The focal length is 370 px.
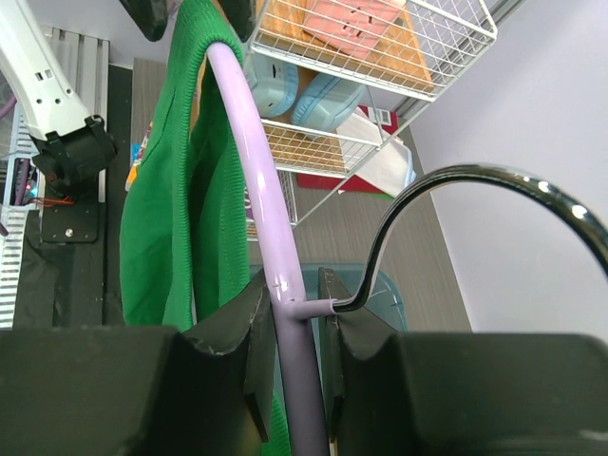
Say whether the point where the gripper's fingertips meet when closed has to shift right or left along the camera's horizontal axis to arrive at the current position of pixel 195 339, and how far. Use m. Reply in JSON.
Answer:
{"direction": "left", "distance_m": 0.019}

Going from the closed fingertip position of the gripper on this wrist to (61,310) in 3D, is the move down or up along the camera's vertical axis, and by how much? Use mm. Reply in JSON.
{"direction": "down", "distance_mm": 93}

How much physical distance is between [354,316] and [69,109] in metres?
0.48

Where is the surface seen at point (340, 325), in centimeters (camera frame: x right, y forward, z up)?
(0.8, 8.4, -2.2)

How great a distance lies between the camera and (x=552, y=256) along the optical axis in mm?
685

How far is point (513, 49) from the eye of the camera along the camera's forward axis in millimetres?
757

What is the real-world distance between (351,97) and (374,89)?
1.749ft

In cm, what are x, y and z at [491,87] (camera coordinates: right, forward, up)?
(40.2, 79.7, 30.2)

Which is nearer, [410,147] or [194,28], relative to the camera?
[194,28]

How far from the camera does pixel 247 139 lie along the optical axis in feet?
0.42

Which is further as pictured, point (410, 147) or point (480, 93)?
point (410, 147)

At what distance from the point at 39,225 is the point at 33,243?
2.8 cm

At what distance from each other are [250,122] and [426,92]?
28.5 cm

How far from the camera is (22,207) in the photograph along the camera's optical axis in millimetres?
522

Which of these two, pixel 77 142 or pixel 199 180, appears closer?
pixel 199 180

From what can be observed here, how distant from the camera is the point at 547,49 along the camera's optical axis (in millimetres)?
698

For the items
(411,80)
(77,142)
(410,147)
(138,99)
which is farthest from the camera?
(410,147)

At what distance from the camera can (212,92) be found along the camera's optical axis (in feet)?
0.58

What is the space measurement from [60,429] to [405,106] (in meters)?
1.05

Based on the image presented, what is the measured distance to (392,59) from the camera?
331mm

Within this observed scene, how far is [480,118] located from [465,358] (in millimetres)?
910

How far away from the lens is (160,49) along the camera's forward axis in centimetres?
71.4

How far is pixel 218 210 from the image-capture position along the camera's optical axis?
0.18 m

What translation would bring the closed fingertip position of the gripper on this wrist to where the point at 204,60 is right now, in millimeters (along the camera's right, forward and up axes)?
(-44, 22, 95)

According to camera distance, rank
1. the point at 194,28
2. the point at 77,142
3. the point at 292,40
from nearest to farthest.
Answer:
the point at 194,28 → the point at 292,40 → the point at 77,142

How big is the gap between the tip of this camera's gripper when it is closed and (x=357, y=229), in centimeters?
64.9

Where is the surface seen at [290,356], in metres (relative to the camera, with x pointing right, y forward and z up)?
(-0.004, 0.102, -0.035)
